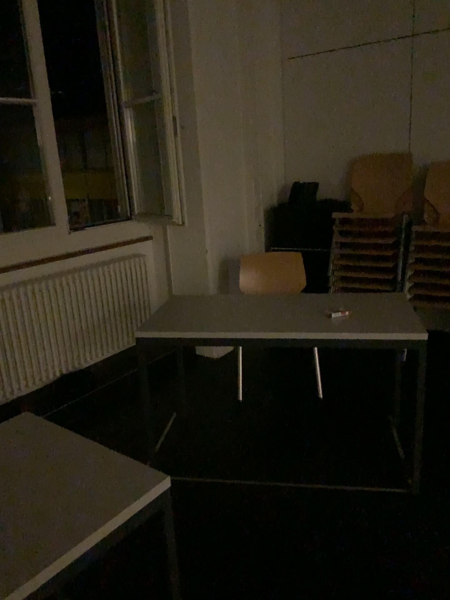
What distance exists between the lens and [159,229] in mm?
3658

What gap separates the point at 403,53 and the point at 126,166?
207cm

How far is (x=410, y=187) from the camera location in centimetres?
360

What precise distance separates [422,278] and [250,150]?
1.64 m

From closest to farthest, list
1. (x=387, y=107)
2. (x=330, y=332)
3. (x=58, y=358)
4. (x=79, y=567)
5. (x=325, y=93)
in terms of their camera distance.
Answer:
1. (x=79, y=567)
2. (x=330, y=332)
3. (x=58, y=358)
4. (x=387, y=107)
5. (x=325, y=93)

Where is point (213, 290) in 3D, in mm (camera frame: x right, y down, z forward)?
(-80, -21, 3713)

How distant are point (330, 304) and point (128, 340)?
5.64 feet

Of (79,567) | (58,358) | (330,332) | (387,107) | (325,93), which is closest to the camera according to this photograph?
(79,567)

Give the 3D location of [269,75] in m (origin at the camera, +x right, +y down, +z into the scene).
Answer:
(0.36, -1.71, 3.90)

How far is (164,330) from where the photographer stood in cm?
212

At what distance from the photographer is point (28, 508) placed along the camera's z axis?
1.06 m

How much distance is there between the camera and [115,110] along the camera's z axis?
3.40m

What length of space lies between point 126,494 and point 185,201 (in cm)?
248

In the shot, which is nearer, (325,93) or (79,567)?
(79,567)

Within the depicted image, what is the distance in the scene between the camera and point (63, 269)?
2.99 meters

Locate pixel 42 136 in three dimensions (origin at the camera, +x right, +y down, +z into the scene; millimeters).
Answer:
(-1078, -934, 2951)

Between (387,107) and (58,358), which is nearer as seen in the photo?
(58,358)

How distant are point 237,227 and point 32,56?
1743mm

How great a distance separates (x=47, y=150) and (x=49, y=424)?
81.9 inches

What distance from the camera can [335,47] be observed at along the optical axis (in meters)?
3.69

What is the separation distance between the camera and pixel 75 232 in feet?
10.7

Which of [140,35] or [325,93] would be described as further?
[325,93]

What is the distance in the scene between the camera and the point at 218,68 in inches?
135
